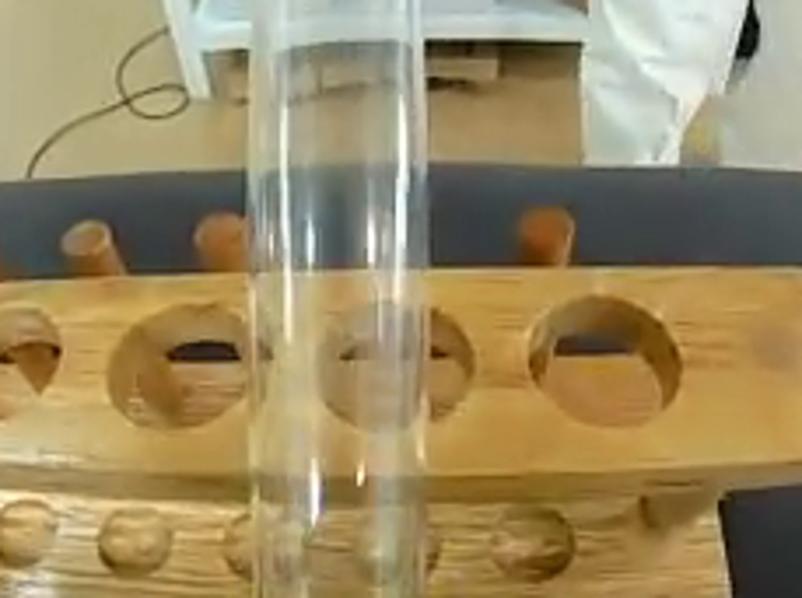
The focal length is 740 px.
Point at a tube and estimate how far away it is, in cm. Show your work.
Pixel: (334, 145)
Opposite edges: (253, 444), (422, 444)
Size in pixels = 422 - 253 = 169 px
Actual size ~ 2.0 cm
Distance from the camera = focal length * actual size / size in pixels = 740 * 2.0 / 169 = 8.8 cm
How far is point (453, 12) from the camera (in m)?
1.357
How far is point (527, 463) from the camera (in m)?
0.090
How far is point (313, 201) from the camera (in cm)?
8.6
